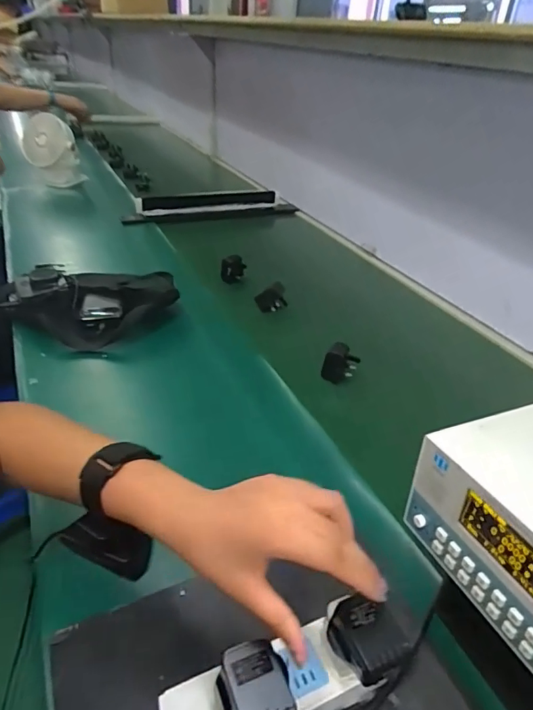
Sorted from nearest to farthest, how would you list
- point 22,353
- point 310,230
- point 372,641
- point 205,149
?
point 372,641
point 22,353
point 310,230
point 205,149

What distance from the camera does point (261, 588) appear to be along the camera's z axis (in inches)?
11.77

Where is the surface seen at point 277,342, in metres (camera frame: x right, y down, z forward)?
(0.024, -0.028, 1.091)

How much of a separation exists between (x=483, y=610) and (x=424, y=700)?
0.382 feet

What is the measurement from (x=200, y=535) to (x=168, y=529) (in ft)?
0.089

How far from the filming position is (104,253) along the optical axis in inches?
45.94

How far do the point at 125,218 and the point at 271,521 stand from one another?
1.094 metres

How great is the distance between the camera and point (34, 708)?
49.6 centimetres

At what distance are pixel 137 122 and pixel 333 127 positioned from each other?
4.813 feet

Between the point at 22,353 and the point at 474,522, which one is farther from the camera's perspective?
the point at 22,353

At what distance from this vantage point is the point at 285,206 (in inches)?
54.98

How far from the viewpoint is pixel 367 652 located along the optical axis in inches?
12.65

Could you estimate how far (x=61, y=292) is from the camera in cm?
81.6

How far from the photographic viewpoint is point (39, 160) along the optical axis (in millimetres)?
1421

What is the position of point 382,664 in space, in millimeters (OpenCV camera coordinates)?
(74, 200, 310)

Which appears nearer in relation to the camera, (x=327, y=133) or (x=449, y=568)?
(x=449, y=568)

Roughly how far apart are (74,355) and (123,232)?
571mm

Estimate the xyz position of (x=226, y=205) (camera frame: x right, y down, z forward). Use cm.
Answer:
(-11.3, -41.9, 134.8)

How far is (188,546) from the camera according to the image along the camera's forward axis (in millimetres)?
317

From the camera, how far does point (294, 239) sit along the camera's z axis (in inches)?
53.50

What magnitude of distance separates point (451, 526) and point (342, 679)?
13.8cm

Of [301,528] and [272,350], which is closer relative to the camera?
[301,528]

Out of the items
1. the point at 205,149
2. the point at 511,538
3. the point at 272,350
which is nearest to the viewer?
the point at 511,538
